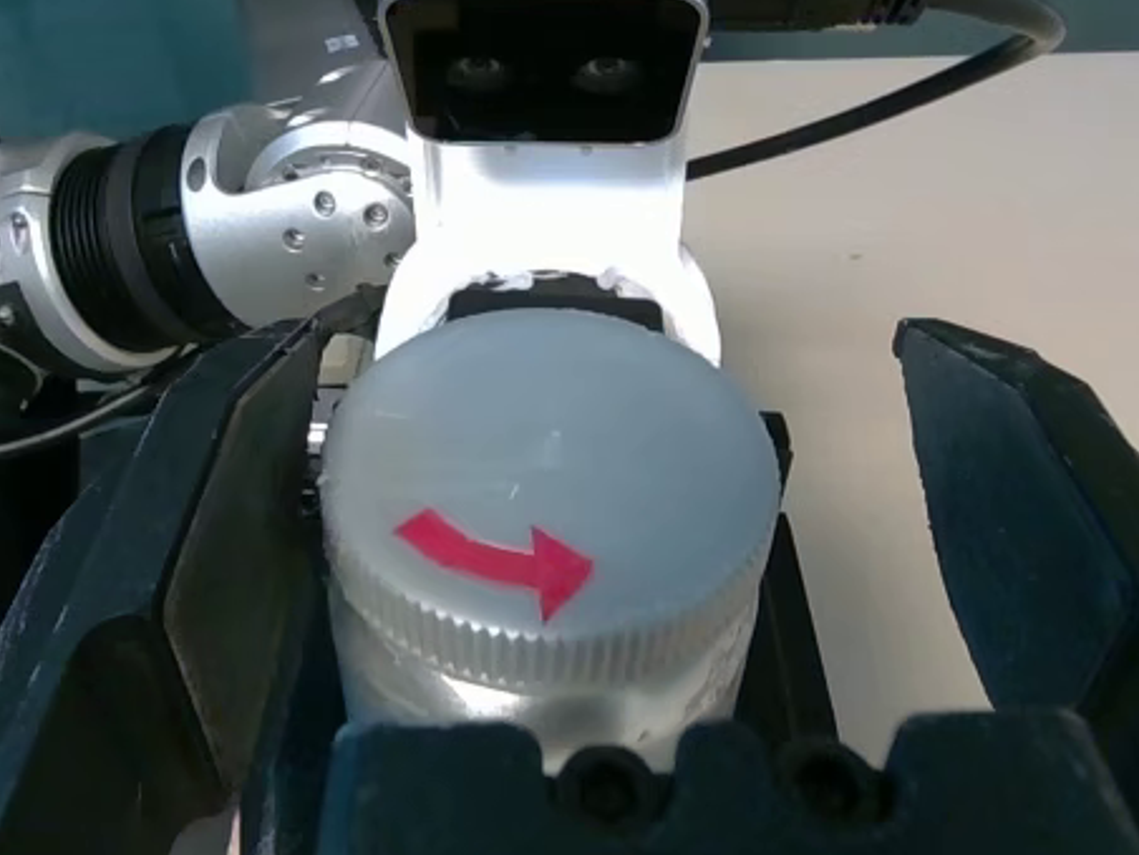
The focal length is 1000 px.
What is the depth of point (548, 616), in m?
0.094
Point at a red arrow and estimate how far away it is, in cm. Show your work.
Pixel: (497, 558)
Opposite edges: (418, 512), (579, 592)
Size in pixels = √((579 - 418)² + (592 - 512)²) = 180 px
Physical size ≈ 1.9 cm
Depth = focal length × physical size / size in pixels = 1000 × 1.9 / 180 = 10.6 cm
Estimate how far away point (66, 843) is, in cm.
6.9
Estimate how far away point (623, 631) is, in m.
0.093
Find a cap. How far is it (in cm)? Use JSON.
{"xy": [550, 482], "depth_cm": 10.6}
